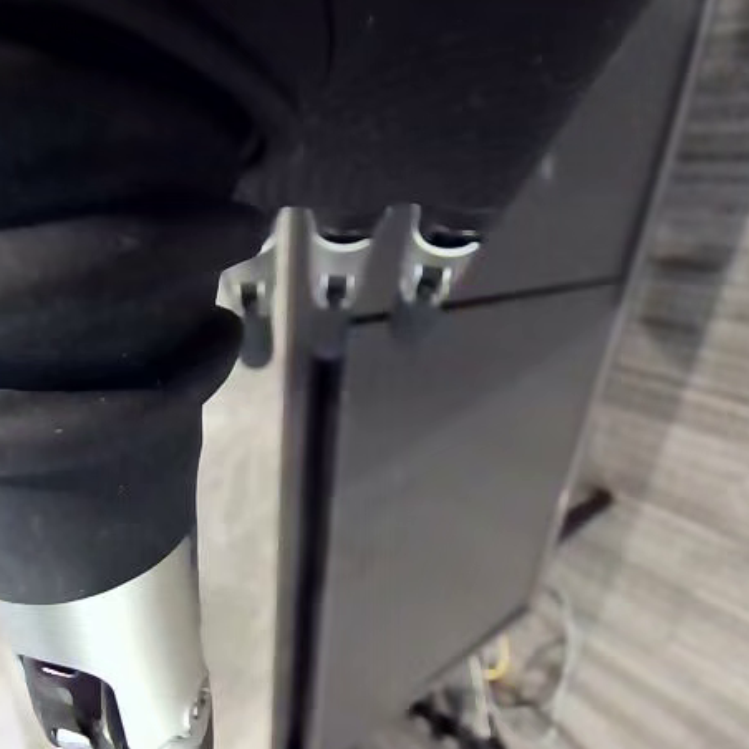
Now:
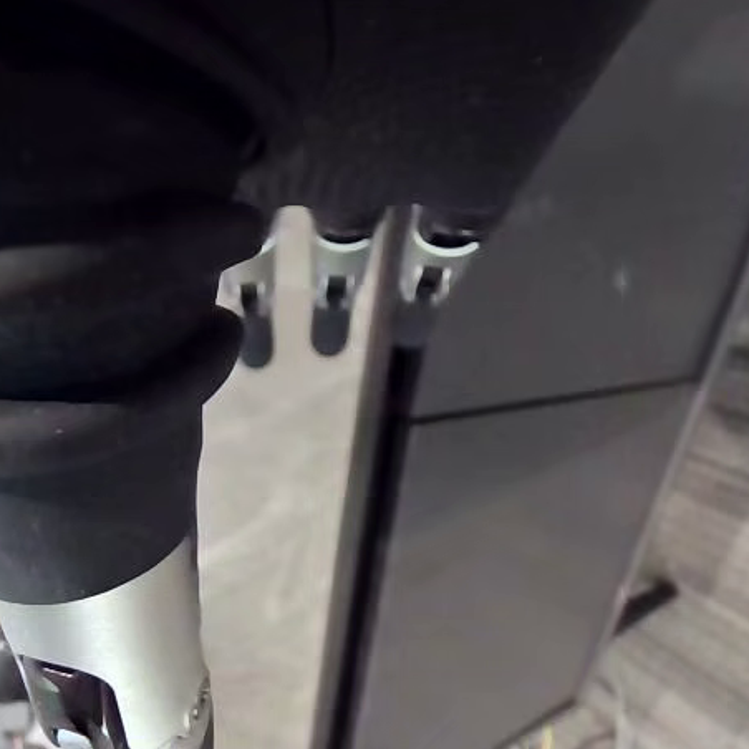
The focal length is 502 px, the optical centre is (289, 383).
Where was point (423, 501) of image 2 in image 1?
[366, 411]
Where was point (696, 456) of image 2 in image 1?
[624, 367]
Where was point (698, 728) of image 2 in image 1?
[640, 623]
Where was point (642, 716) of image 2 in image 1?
[588, 620]
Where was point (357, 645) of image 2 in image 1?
[312, 566]
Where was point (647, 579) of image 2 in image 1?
[585, 489]
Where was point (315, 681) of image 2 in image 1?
[272, 606]
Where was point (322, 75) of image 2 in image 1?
on the gripper
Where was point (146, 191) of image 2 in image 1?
on the gripper
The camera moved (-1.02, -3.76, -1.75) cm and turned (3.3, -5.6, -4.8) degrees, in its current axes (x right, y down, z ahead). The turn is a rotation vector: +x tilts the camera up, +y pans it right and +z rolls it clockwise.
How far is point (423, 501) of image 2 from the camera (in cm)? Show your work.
In image 1: (366, 411)
Lens distortion: small
Corrected for the turn = (366, 411) rotated by (-3.3, 5.6, 4.8) degrees = (414, 450)
Parallax in y = 450 − 501 = -51 px
Pixels from centre = 450 − 383 = 67 px
Depth = (focal length × move down − pixels from centre × move ahead) / parallax = (502 × (-3.76) − 67 × (-1.75)) / (-51) = (-1887.52 − (-117.25)) / (-51) = -1770.27 / (-51) = 34.7 cm
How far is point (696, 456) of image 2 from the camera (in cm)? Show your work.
In image 1: (624, 367)
Lens distortion: small
Corrected for the turn = (624, 367) rotated by (-3.3, 5.6, 4.8) degrees = (700, 428)
Parallax in y = 428 − 456 = -28 px
Pixels from centre = 428 − 383 = 45 px
Depth = (focal length × move down − pixels from centre × move ahead) / parallax = (502 × (-3.76) − 45 × (-1.75)) / (-28) = (-1887.52 − (-78.75)) / (-28) = -1808.77 / (-28) = 64.6 cm
